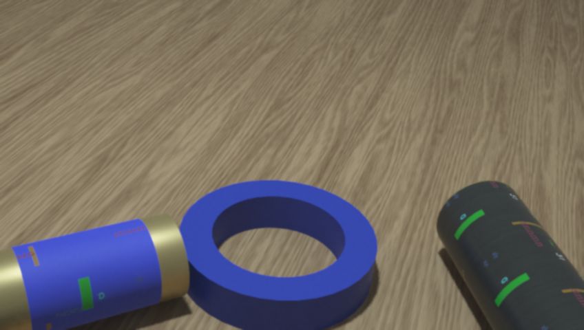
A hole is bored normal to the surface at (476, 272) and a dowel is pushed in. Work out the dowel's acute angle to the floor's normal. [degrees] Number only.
79
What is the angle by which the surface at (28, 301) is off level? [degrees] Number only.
62
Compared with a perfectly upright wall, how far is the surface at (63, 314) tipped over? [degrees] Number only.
1
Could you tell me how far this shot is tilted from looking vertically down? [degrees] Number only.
59
